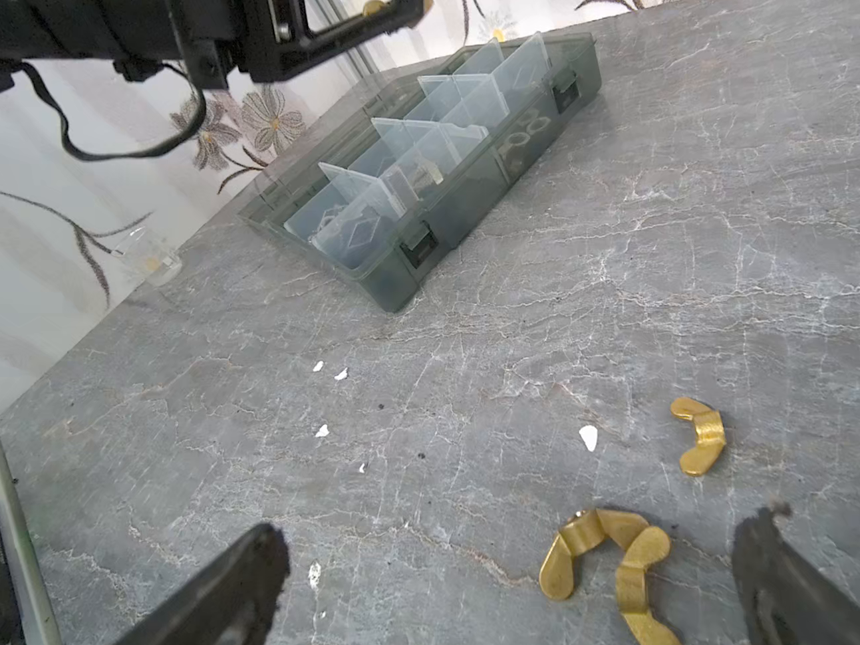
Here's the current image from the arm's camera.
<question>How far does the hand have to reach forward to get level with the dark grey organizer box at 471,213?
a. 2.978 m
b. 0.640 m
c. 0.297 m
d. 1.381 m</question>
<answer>c</answer>
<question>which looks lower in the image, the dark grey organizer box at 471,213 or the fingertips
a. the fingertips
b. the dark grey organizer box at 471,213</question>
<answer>a</answer>
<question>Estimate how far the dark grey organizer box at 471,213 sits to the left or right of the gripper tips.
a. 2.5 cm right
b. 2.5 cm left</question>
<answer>b</answer>
